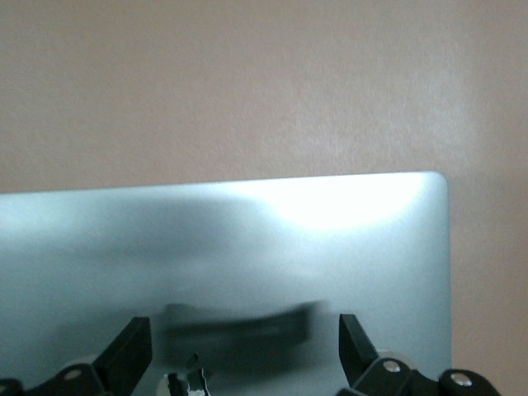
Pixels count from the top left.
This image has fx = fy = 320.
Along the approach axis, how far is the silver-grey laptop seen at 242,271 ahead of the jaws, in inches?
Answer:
0.3 in
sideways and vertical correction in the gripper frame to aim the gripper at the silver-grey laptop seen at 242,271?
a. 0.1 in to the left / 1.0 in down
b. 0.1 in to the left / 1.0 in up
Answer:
b
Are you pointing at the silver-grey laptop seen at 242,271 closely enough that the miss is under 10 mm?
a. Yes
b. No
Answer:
b
